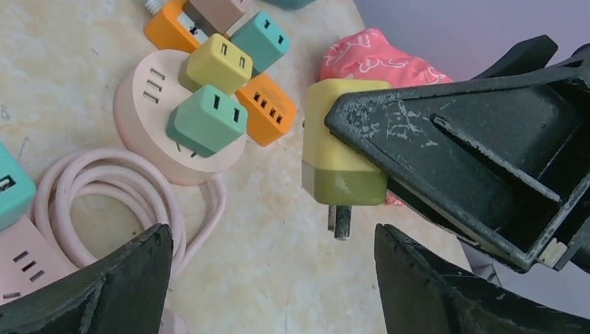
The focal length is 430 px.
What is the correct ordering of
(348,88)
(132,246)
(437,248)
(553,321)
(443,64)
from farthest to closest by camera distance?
(443,64)
(437,248)
(348,88)
(132,246)
(553,321)

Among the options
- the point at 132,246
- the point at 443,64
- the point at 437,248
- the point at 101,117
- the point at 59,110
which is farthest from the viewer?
the point at 443,64

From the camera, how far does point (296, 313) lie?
382mm

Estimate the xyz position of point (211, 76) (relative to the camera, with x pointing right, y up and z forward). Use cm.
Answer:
(-6.5, 6.9, 33.2)

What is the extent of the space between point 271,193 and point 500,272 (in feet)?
1.736

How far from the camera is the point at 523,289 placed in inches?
28.93

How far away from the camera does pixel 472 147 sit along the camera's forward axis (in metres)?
0.146

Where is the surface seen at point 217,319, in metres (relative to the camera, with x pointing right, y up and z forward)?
(-0.059, -0.115, 0.319)

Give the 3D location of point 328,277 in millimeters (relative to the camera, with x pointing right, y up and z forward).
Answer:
(33, -111, 433)

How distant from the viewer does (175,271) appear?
290mm

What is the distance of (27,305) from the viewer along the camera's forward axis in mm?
77

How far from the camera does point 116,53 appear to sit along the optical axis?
13.50 inches

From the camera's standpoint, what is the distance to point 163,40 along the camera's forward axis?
1.215ft

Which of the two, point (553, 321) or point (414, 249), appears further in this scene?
point (414, 249)

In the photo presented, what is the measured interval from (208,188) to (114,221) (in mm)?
91

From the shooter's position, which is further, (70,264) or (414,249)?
(70,264)

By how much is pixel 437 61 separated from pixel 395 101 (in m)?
0.677

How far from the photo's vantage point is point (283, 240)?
15.94 inches

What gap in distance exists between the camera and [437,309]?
9.2 centimetres

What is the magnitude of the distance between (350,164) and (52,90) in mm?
240

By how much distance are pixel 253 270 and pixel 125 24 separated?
23.6cm

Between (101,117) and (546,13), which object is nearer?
(101,117)

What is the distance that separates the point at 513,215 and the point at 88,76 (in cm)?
29.4
